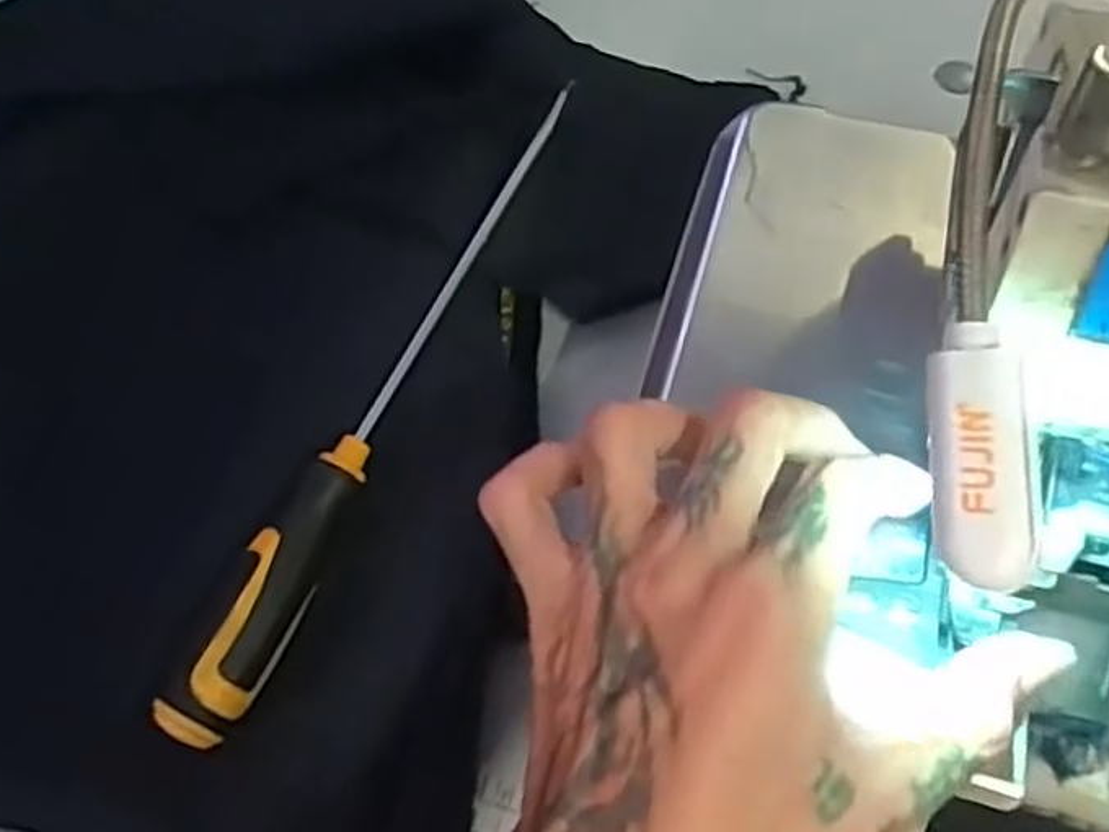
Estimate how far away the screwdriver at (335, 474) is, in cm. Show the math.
Edges: (571, 90), (174, 740)
Real span across the line of sight ≈ 31.5 cm
Span in the image = √((571 - 174)² + (740 - 90)²) = 762 px
Focal length ≈ 990 px
Distance = focal length × real span / span in the image = 990 × 31.5 / 762 = 40.9 cm
